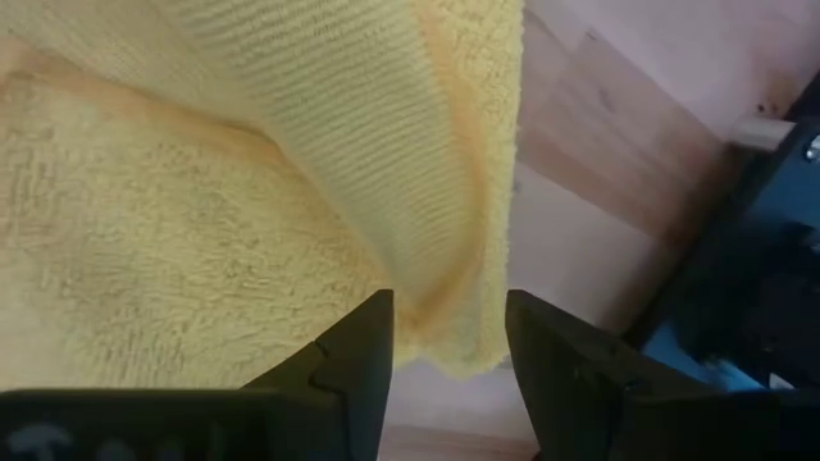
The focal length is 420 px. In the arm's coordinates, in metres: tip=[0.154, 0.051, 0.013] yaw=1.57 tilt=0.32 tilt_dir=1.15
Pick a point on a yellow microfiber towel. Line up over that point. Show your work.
Yellow microfiber towel: at (258, 147)
Spot straight below the gripper: (441, 284)
Error right in the picture ≈ -0.043 m
Error up in the picture ≈ 0.039 m
Picture right, in the arm's axes = (cos(yaw), sin(yaw)) = (cos(1.57), sin(1.57)) = (0.001, 1.000)
Picture up, in the arm's axes = (-sin(yaw), cos(yaw)) = (-1.000, 0.001)
Move = error right × picture right + error up × picture up = -0.043 × (0.001, 1.000) + 0.039 × (-1.000, 0.001) = (-0.039, -0.043) m
Target = tip + move = (0.154, 0.051) + (-0.039, -0.043) = (0.115, 0.008) m
Distance to move = √((-0.039)² + (-0.043)²) = 0.058 m
Already lined up (within 0.02 m)? 0.058 ≥ 0.02, so no
